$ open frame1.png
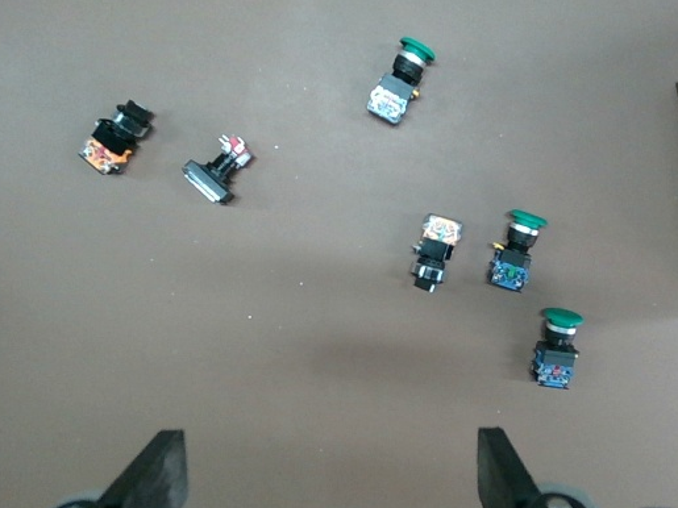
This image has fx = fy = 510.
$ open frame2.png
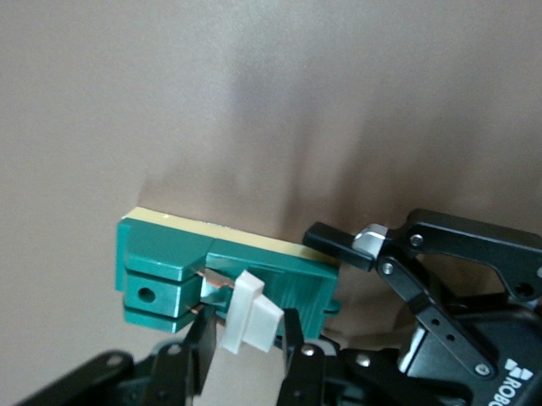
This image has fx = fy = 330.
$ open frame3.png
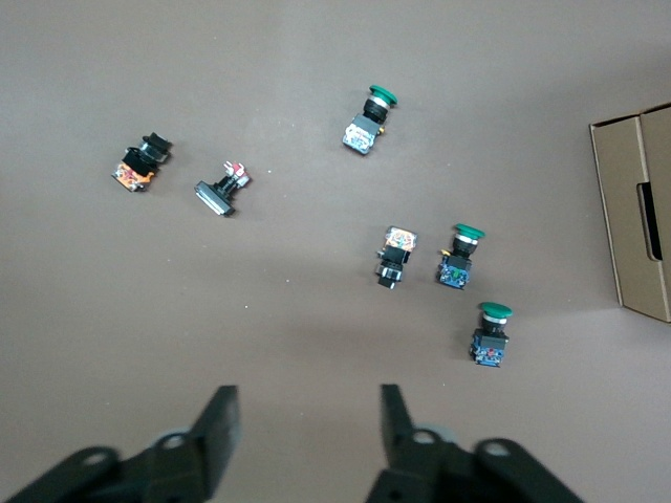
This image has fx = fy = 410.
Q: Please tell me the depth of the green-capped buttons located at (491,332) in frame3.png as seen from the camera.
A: 51.9 cm.
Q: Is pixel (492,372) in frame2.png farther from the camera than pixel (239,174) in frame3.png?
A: No.
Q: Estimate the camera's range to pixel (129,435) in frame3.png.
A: 57.7 cm.
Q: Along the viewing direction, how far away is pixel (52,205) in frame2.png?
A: 19.3 cm.
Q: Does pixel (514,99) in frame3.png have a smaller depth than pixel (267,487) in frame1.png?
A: Yes.
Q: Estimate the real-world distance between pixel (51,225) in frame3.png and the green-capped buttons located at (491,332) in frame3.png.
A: 59.8 cm.
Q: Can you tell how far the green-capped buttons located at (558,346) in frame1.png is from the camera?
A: 50.6 cm.
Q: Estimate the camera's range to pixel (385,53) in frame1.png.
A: 50.4 cm.
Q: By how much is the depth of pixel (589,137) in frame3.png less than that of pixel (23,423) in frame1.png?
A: 9.5 cm.
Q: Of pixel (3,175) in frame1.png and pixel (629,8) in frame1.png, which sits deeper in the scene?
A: Pixel (3,175) in frame1.png.
